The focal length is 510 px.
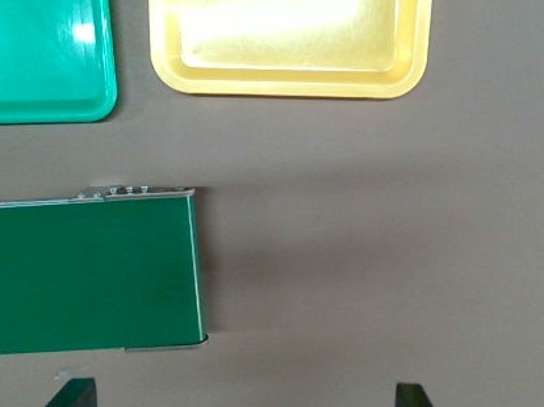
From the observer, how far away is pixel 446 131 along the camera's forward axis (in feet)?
1.745

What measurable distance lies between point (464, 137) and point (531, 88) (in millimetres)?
84

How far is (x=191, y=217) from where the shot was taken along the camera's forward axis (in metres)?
0.484

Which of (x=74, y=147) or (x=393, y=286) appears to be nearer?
(x=74, y=147)

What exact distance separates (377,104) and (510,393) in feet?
1.268

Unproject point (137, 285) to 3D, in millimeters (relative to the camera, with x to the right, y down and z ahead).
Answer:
(-130, 80, 494)

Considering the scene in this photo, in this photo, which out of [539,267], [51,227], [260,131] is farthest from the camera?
[539,267]

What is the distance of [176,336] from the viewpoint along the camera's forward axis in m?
0.506

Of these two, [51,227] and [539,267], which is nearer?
[51,227]

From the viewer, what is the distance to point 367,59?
0.514 metres

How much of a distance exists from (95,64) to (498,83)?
0.412m

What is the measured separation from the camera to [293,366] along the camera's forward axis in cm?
59.2

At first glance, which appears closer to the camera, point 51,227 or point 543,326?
point 51,227

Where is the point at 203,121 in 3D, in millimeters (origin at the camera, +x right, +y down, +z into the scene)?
(-71, -85, 528)

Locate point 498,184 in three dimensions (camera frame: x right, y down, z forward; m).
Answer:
(0.247, -0.021, 0.545)

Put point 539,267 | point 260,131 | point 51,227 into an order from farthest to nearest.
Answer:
point 539,267, point 260,131, point 51,227

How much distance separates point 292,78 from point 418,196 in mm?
186

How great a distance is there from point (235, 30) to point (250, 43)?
0.019 m

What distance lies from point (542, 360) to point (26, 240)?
584mm

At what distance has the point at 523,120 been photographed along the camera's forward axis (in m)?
0.530

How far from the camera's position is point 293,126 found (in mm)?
530

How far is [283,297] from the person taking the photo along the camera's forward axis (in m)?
0.572

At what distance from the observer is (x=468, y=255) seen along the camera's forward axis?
56.3cm
